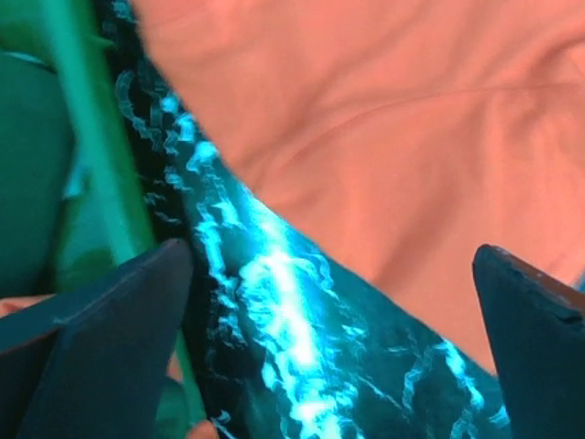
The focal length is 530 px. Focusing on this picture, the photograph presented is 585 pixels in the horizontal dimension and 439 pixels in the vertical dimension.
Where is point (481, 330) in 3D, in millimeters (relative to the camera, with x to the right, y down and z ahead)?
(115, 67, 319)

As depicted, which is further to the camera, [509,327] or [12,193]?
[12,193]

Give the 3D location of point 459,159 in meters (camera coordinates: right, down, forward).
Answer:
(0.097, -0.035, 0.300)

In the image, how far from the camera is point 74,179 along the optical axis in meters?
0.316

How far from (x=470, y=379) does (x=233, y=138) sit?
20.7 centimetres

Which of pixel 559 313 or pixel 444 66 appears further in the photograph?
pixel 444 66

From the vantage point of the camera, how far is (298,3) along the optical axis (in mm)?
292

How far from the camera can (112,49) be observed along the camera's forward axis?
313 mm

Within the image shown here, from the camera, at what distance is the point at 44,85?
28.3 centimetres

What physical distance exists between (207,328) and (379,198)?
13.3 centimetres

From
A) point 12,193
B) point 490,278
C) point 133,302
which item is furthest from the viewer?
point 12,193

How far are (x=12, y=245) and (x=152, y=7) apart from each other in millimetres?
155

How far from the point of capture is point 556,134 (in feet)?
0.907

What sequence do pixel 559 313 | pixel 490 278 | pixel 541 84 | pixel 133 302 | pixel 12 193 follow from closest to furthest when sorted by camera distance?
pixel 559 313, pixel 133 302, pixel 490 278, pixel 541 84, pixel 12 193

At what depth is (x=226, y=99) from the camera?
303 mm

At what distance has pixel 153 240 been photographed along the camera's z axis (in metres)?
0.326

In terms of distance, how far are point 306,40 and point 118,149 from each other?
0.119 metres

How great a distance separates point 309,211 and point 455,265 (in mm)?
93

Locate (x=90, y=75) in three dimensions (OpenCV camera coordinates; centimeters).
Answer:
(-9.8, -7.0, 26.3)

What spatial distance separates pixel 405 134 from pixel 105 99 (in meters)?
0.168

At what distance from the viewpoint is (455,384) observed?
33.0 cm

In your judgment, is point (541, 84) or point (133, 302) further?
point (541, 84)

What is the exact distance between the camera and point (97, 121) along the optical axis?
26.0 cm
